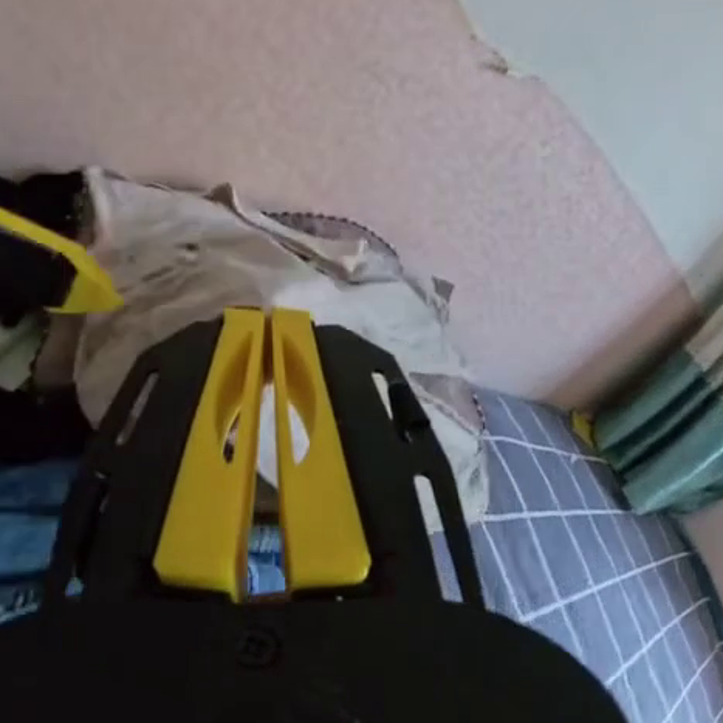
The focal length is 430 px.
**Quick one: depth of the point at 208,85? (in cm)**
45.7 centimeters.

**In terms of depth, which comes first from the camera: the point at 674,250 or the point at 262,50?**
The point at 262,50.

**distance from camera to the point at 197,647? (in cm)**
4.6 centimeters.

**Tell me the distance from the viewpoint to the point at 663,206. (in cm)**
85.7 centimeters.

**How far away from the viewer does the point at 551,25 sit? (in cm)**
50.3 centimeters.

